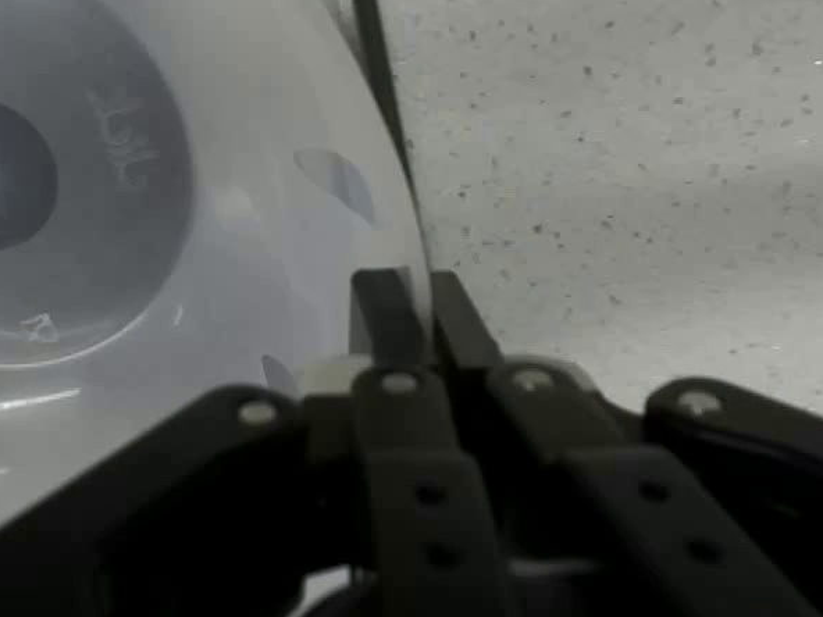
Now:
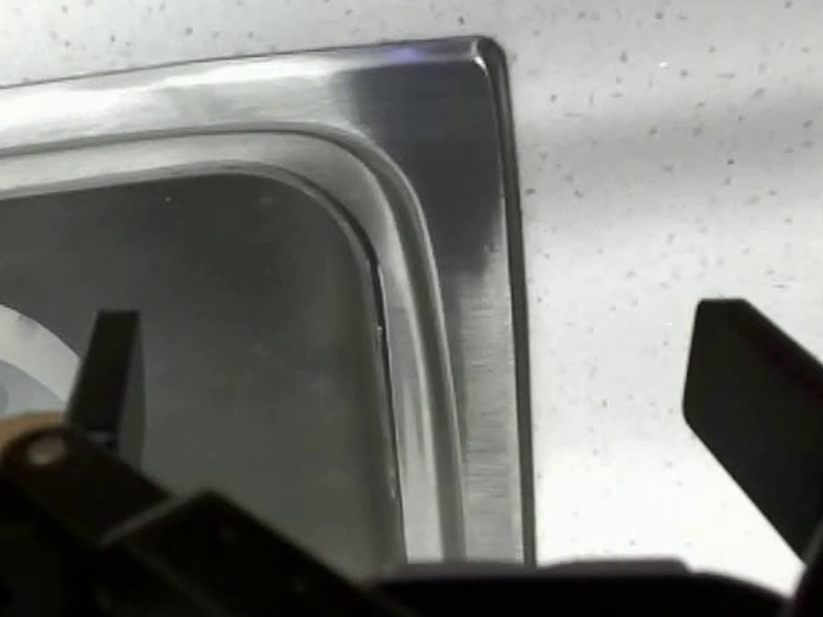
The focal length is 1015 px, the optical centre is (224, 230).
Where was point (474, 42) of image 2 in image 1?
out of view
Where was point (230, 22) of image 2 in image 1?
out of view
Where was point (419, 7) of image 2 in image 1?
out of view
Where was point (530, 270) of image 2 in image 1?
out of view
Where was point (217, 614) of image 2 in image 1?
on the gripper
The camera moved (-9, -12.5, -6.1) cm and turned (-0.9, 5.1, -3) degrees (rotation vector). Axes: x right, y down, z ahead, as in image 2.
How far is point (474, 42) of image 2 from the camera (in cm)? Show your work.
Same point in image 1: out of view, so can't triangulate
Estimated depth ~ 32.2 cm
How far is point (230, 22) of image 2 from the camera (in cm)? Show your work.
Same point in image 1: out of view, so can't triangulate
Estimated depth ~ 32.9 cm
